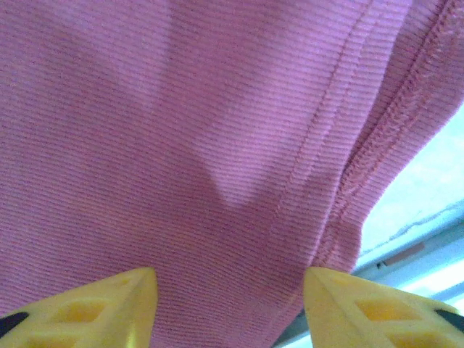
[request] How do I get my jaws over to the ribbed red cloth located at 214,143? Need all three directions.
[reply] Left by 0.5 cm / up by 4.3 cm / forward by 1.3 cm
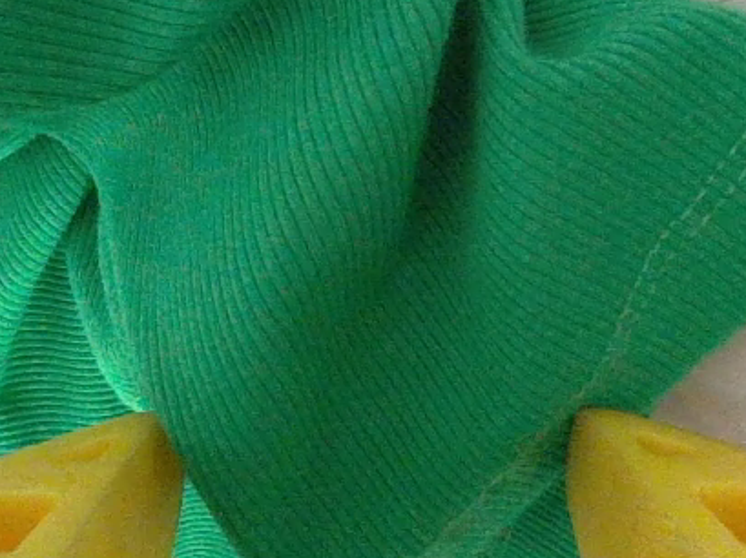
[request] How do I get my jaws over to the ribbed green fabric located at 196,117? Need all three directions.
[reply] Left by 2.4 cm / up by 3.7 cm / forward by 2.4 cm
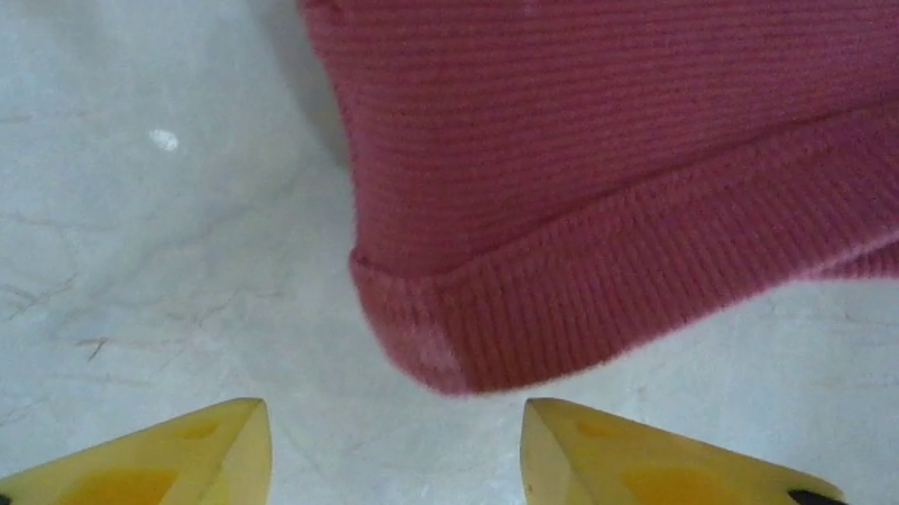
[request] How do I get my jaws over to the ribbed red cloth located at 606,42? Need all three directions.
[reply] Right by 2.8 cm / up by 5.5 cm / forward by 1.5 cm
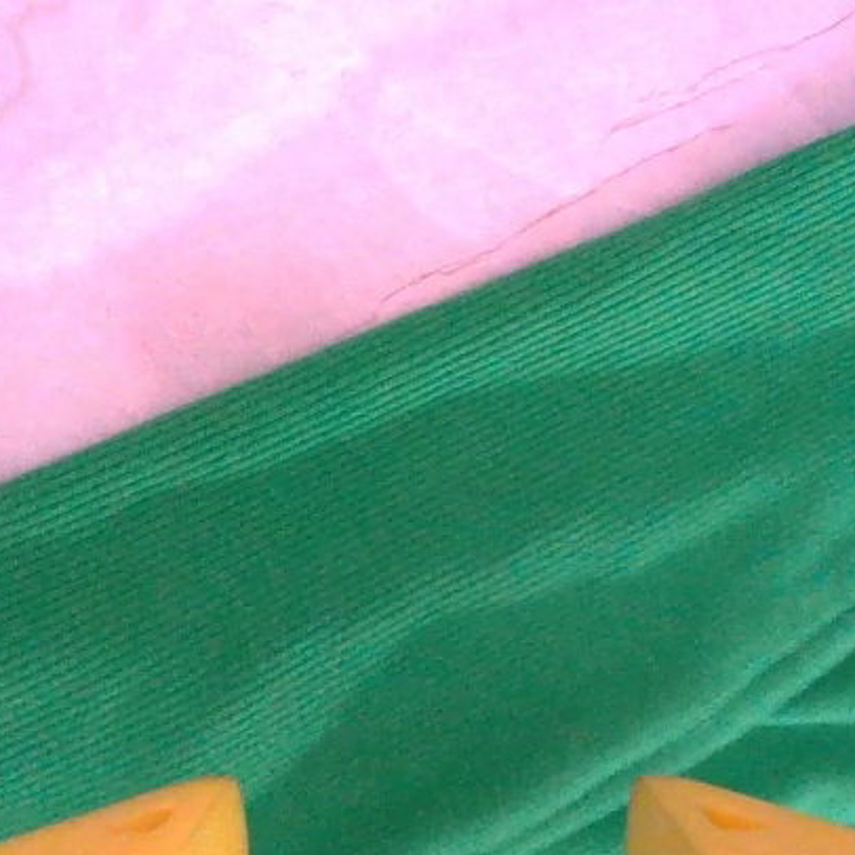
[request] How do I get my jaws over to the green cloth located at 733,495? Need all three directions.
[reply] Right by 5.3 cm / up by 1.0 cm / forward by 6.5 cm
